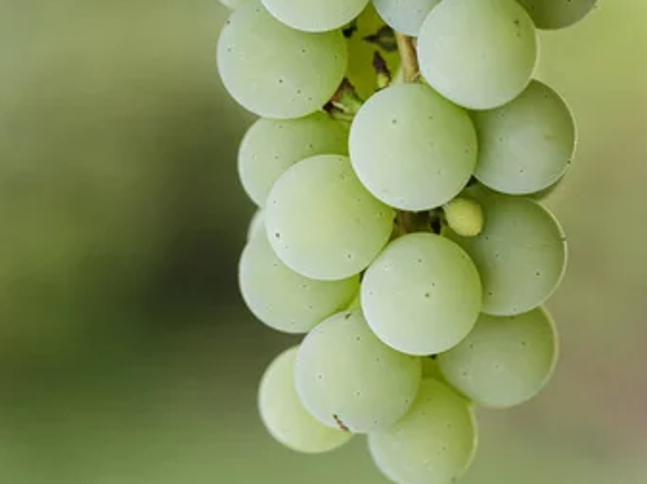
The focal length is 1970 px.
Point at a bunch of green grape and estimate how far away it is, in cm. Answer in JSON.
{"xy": [334, 87], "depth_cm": 24.5}
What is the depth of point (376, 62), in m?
0.247
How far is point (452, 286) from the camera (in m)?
0.232
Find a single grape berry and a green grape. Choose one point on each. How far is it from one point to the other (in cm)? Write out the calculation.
Single grape berry: pixel (355, 375), depth ≈ 23.8 cm
Green grape: pixel (278, 64), depth ≈ 23.9 cm
Gap in the image plane ≈ 3.9 cm
Depth gap = 23.9 - 23.8 = 0.1 cm
Distance = √(gap in the image plane² + depth gap²) = √(3.9² + 0.1²) = 3.9 cm
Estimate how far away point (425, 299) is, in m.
0.231
